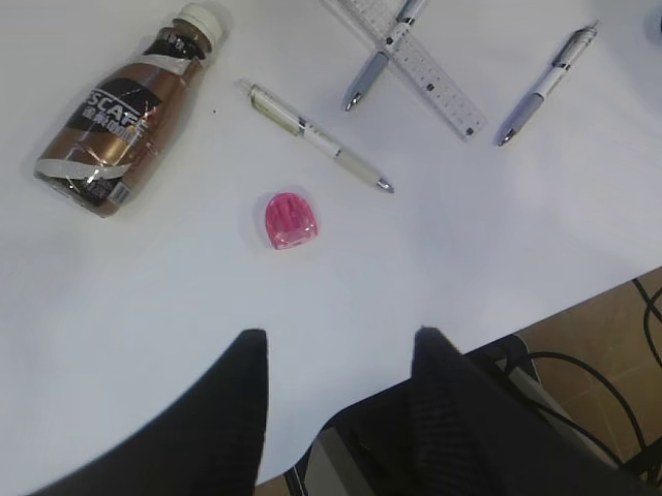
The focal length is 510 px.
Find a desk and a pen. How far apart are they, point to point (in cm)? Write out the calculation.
Desk: pixel (156, 280), depth ≈ 38.0 cm
Pen: pixel (316, 137), depth ≈ 40.0 cm
Gap across the image ≈ 16.1 cm
Depth gap = 40.0 - 38.0 = 2.0 cm
Distance = √(gap across the image² + depth gap²) = √(16.1² + 2.0²) = 16.2 cm
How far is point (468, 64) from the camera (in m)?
0.434
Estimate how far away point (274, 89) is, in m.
0.408
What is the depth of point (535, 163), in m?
0.435
